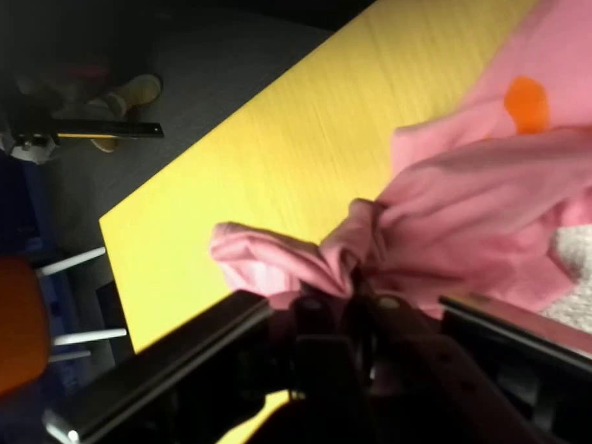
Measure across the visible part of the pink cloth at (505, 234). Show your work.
Physical size ~ 10.1 cm
Edges: (427, 122), (551, 301)
Size in the image = sqrt((551 - 427)**2 + (301 - 122)**2) = 218 px
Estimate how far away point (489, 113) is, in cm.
22.4
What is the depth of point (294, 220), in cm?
35.7
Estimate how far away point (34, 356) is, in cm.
175.7
